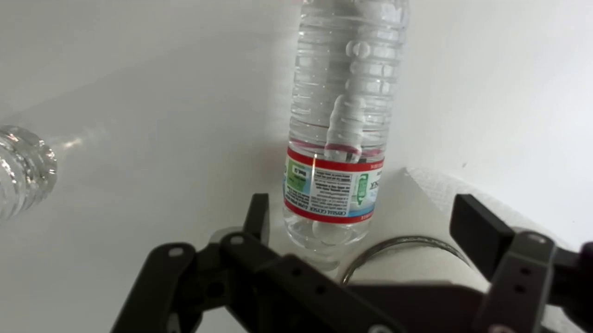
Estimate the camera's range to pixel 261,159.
26.3 centimetres

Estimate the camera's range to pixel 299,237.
22.5 centimetres

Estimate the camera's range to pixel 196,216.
27.4 centimetres

